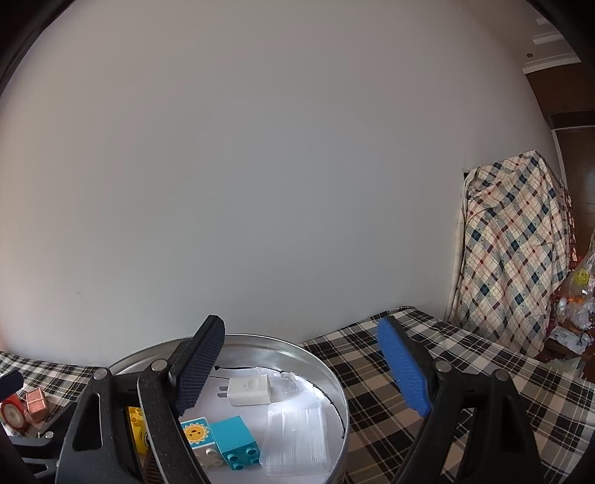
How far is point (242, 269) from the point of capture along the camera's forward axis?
340 millimetres

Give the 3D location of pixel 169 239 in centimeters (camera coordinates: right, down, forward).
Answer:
(-19.6, -2.6, 30.3)

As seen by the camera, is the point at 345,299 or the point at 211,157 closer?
the point at 211,157

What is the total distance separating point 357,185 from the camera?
1.243 feet

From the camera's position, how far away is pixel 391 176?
398mm

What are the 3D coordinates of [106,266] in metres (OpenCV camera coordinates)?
(-0.315, 0.016, 0.274)

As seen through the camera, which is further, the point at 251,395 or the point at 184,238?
the point at 184,238

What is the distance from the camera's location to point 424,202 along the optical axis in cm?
43.1

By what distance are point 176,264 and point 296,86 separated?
359 millimetres

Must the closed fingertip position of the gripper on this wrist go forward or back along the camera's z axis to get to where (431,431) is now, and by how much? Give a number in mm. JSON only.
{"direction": "back", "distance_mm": 90}

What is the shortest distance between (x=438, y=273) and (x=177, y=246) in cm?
53.9

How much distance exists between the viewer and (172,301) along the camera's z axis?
312 millimetres

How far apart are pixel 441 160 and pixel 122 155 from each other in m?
0.659

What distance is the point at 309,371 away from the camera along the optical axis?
0.228 metres

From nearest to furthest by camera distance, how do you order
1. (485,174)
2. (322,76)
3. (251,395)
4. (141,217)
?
(251,395), (141,217), (322,76), (485,174)

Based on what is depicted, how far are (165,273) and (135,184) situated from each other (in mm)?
150

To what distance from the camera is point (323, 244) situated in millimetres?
373

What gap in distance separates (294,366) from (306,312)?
138 millimetres

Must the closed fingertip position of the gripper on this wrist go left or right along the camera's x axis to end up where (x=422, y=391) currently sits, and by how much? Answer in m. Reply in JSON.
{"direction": "right", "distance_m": 0.040}

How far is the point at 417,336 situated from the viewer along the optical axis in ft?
1.053

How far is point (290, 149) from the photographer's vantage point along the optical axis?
1.110ft

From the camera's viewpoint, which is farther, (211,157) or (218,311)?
(218,311)

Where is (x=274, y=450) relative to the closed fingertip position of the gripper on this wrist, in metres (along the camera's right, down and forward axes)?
(-0.021, 0.119, 0.005)

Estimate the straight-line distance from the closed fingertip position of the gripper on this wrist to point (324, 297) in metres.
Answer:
0.261

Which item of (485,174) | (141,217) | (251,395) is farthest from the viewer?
(485,174)

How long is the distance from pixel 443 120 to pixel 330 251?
1.560ft

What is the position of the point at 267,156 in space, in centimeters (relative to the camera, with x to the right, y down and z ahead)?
(-5.0, -15.6, 33.0)
